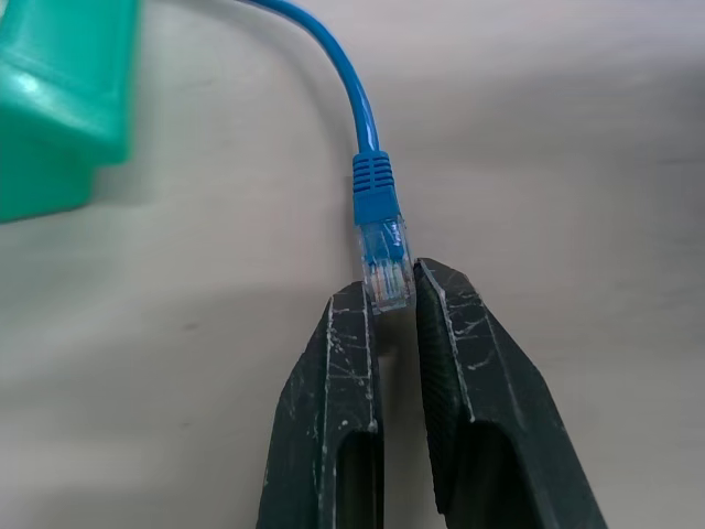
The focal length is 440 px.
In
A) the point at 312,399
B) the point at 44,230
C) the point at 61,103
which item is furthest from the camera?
the point at 44,230

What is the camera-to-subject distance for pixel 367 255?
0.328 feet

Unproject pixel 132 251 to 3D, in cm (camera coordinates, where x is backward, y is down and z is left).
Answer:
(-11.6, -0.4, 5.9)

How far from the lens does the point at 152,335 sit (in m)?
0.10

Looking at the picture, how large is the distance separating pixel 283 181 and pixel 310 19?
5.8 centimetres

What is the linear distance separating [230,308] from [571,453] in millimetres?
77

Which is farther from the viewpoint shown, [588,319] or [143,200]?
[143,200]

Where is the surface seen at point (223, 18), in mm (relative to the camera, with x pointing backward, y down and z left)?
(-158, -91, 47)

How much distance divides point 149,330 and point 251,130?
6.5 cm

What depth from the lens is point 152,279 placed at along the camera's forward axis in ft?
0.36

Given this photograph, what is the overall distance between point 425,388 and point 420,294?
0.02 metres

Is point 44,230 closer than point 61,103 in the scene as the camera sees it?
No

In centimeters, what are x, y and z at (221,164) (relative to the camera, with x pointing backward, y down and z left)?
(-12.6, -3.0, 3.8)

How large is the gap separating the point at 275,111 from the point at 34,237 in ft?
0.26

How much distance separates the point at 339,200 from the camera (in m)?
0.12

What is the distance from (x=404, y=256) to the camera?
0.10 m

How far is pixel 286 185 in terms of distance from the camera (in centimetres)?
12.0

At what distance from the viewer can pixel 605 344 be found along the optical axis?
3.66 inches

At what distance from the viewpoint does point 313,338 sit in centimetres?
7.3

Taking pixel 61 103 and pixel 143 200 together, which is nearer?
pixel 61 103

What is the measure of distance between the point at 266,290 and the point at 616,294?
82 millimetres

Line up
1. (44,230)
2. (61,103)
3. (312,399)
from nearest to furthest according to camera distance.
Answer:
(312,399)
(61,103)
(44,230)

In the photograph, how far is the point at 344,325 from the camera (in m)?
0.07
